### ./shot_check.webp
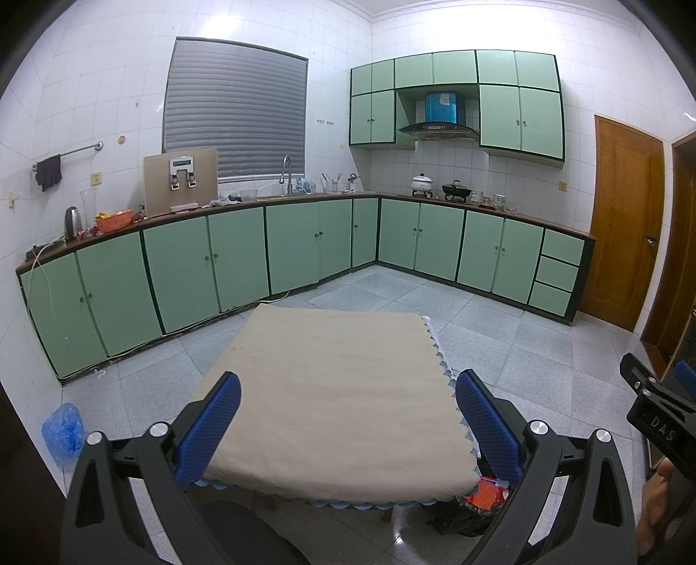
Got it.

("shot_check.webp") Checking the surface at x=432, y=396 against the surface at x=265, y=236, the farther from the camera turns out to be the surface at x=265, y=236.
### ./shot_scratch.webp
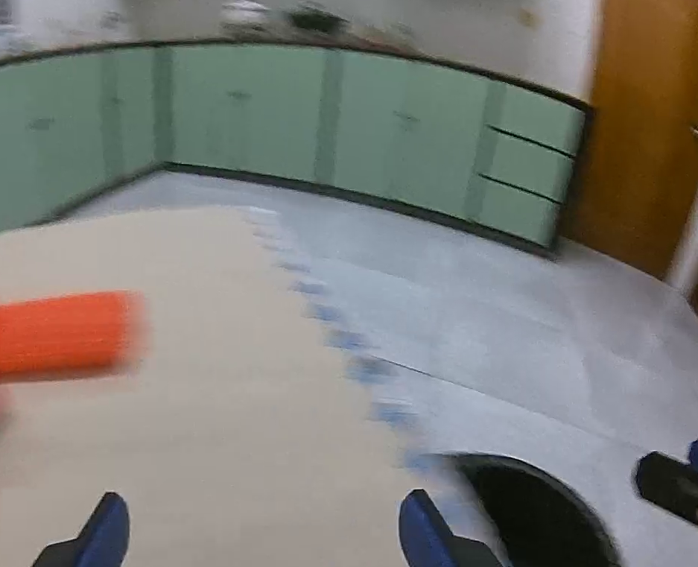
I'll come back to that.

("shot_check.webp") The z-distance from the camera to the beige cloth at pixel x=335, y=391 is 0.525m.
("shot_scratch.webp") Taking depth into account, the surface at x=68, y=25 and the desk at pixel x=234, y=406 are 2.676m apart.
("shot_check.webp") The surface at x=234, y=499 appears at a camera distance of 0.643m.
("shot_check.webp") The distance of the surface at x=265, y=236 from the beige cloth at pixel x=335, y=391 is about 1.538m.
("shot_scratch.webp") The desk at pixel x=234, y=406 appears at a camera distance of 0.258m.
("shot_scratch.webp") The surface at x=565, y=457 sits 0.956m from the camera.
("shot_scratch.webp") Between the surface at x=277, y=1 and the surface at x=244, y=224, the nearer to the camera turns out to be the surface at x=244, y=224.
